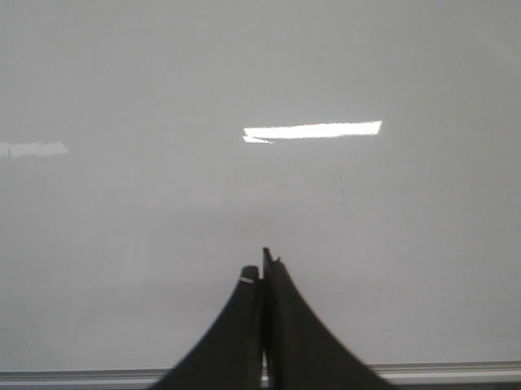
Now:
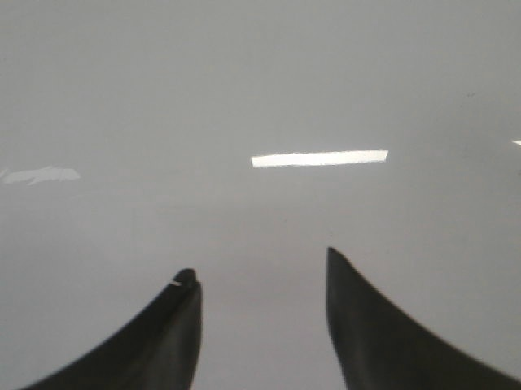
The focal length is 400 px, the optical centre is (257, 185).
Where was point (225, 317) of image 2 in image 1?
[198, 155]
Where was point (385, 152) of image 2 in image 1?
out of view
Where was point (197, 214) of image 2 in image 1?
[164, 38]
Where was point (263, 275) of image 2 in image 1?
[239, 106]
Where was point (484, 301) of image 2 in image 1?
[487, 128]
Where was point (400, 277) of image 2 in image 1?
[394, 103]
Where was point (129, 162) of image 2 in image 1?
out of view
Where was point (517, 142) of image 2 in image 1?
out of view
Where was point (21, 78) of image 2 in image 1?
out of view
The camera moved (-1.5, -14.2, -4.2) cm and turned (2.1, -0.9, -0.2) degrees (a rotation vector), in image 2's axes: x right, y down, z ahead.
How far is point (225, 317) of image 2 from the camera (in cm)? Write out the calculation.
In image 1: (198, 155)
Lens distortion: small
With the camera's turn undone = (198, 155) rotated by (-2.1, 0.9, 0.2) degrees = (205, 170)
Shift in y = 170 - 317 = -147 px
Pixels from centre = 170 - 185 = -15 px
Depth = (focal length * move down - pixels from centre * move ahead) / shift = (400 * (-14.2) - (-15) * (-4.2)) / (-147) = (-5680 - 63) / (-147) = -5743 / (-147) = 39.1 cm
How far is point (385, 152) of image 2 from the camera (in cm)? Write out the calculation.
In image 1: out of view, so can't triangulate
Estimated depth ~ 37.6 cm
